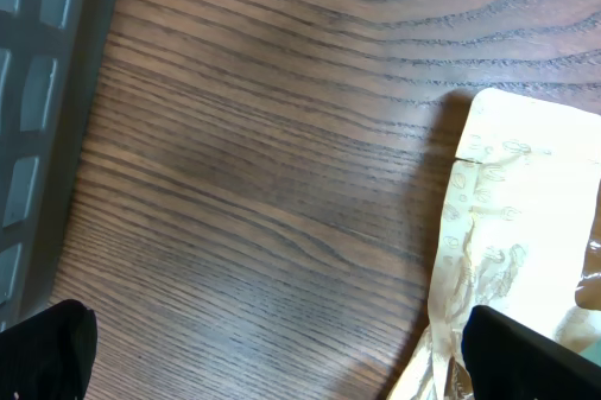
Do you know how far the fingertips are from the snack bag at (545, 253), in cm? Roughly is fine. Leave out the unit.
9

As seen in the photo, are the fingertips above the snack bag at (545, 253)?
no

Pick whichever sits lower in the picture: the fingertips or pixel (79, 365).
pixel (79, 365)

